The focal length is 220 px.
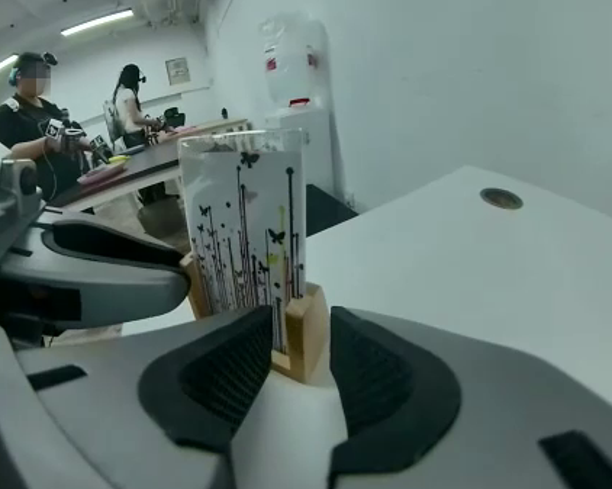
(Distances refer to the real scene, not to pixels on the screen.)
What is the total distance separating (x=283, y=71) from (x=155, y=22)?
4.85m

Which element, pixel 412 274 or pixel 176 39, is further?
pixel 176 39

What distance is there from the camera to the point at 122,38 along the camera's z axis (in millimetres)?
2285

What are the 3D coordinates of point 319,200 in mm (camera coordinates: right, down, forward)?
(61, -188, 940)

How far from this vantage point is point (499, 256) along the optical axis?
19.7cm

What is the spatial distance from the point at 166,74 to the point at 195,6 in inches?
60.82

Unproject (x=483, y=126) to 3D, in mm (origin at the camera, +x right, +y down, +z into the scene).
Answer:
(495, -297, 448)

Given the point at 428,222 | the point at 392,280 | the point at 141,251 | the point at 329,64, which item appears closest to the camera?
the point at 141,251

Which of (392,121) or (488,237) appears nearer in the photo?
(488,237)

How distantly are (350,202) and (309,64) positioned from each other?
76.4 centimetres

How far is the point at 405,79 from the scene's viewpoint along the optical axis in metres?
0.57

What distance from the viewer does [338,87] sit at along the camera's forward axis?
858 mm

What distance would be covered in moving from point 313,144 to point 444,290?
3.374 ft

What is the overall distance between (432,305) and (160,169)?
987mm

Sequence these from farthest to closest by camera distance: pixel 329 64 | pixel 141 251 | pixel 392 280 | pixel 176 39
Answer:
pixel 176 39 → pixel 329 64 → pixel 392 280 → pixel 141 251

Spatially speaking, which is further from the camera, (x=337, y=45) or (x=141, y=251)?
(x=337, y=45)

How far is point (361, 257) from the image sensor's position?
0.761 feet

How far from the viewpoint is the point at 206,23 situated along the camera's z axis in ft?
8.29

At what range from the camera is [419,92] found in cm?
55.6

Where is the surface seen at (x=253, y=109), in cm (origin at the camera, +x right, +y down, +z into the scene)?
(-59.5, -148.4, 209.3)

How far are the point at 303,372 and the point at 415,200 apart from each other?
0.893ft

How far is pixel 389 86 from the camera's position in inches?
25.19

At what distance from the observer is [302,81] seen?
0.88m
